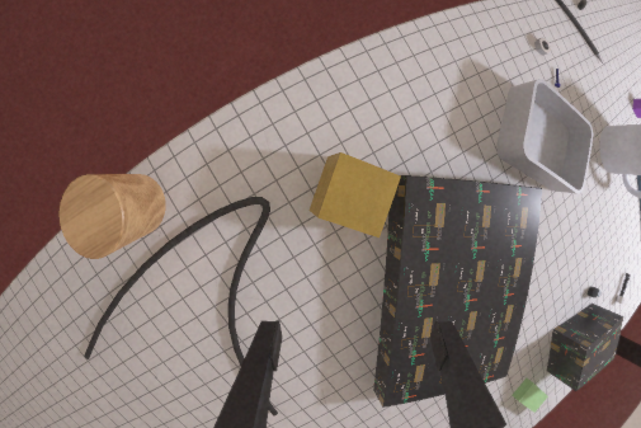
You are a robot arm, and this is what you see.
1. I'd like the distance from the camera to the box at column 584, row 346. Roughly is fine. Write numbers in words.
Two hundred ninety-seven millimetres.
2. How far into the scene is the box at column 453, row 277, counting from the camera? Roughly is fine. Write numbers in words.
Two hundred sixty-one millimetres.
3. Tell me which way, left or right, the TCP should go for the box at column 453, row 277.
Right.
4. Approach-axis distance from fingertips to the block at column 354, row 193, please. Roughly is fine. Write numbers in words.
One hundred two millimetres.
